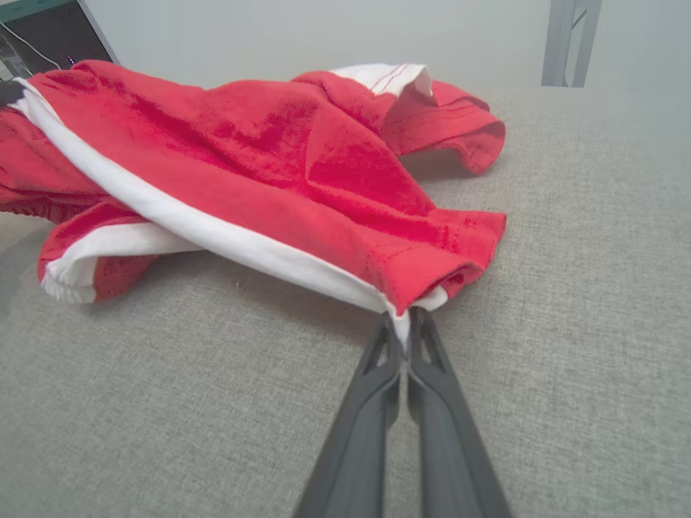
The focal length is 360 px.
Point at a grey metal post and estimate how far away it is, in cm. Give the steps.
Pixel: (562, 43)
Edge pixels: (547, 39), (592, 46)
Apparent span = √((592 − 547)² + (46 − 39)²) = 46 px
Real span ≈ 7.0 cm
Depth = focal length × real span / apparent span = 360 × 7.0 / 46 = 54.8 cm
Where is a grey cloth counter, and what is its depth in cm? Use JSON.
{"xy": [622, 324], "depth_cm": 13.2}
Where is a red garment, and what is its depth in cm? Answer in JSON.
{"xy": [284, 158], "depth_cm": 16.9}
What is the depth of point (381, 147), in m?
0.159
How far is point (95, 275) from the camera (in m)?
0.165
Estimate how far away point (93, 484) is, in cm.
13.0
